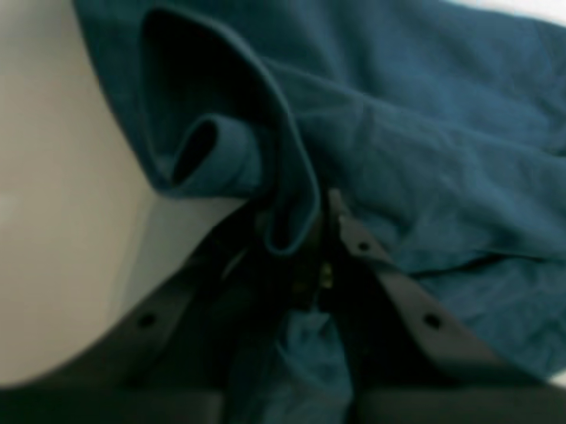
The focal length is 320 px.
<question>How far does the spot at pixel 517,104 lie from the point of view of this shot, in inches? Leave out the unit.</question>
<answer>6.4</answer>
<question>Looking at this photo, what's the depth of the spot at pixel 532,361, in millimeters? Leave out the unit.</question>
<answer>155</answer>
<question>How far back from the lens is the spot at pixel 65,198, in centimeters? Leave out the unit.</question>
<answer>11.7</answer>
